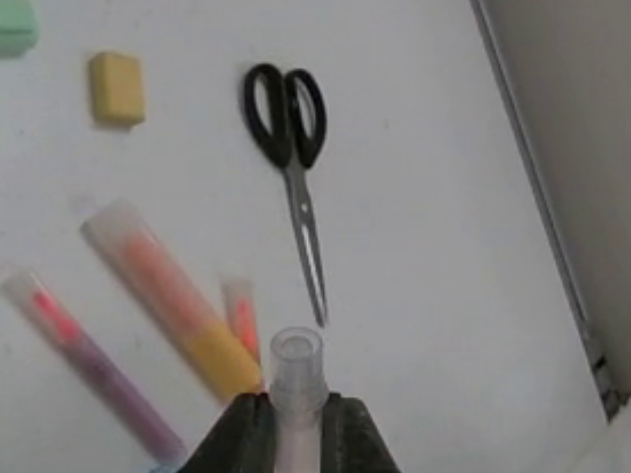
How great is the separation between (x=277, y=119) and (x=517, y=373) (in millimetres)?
289

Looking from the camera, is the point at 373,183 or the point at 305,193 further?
the point at 373,183

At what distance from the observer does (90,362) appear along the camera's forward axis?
1.324 feet

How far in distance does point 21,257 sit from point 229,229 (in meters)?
0.128

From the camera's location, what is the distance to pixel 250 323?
48.3 centimetres

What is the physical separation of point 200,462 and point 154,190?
1.199 feet

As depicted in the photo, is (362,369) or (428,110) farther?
(428,110)

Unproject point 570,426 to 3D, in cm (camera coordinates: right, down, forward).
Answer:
(21.2, 15.8, 72.7)

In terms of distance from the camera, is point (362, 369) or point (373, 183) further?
point (373, 183)

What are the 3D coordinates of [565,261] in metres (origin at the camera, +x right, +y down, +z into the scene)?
(0.226, 0.023, 0.800)

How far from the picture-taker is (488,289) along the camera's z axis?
68.0cm

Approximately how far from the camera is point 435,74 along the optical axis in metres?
0.695

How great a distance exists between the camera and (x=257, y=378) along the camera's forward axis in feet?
1.511

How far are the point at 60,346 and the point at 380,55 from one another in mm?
343

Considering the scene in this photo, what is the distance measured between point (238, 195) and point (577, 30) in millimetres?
418

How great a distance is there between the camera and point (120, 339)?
1.396 feet

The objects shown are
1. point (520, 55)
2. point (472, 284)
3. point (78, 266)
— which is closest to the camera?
point (78, 266)

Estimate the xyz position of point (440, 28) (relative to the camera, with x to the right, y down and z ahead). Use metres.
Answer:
(0.098, -0.162, 0.717)

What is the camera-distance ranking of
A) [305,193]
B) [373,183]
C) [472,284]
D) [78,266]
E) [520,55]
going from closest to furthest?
[78,266] < [305,193] < [373,183] < [472,284] < [520,55]

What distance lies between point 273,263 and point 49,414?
0.548ft

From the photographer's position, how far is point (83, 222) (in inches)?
16.81

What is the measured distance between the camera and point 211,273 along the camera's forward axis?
0.478 meters

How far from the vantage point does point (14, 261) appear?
0.396 meters
